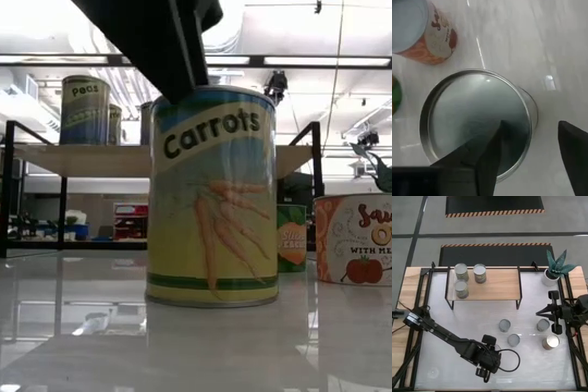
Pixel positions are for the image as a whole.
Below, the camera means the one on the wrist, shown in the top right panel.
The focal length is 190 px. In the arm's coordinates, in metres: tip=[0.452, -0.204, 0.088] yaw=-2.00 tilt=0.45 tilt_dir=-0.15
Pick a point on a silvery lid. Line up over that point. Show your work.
Silvery lid: pixel (474, 115)
Going straight down, the gripper lands at: (530, 128)
Gap right in the image: about -0.031 m
Gap up in the image: about 0.008 m
Image right, in the arm's axes = (cos(yaw), sin(yaw)) = (cos(-2.00), sin(-2.00)) = (-0.416, -0.909)
Image up, in the arm's axes = (-sin(yaw), cos(yaw)) = (0.909, -0.416)
Move = gap right * image right + gap up * image up = -0.031 * (-0.416, -0.909) + 0.008 * (0.909, -0.416) = (0.020, 0.025) m
Target = tip + move = (0.452, -0.204) + (0.020, 0.025) = (0.472, -0.179) m
Length of the move = sqrt(0.020^2 + 0.025^2) = 0.032 m
Lined up to begin with (within 0.02 m)? 0.032 >= 0.02, so no
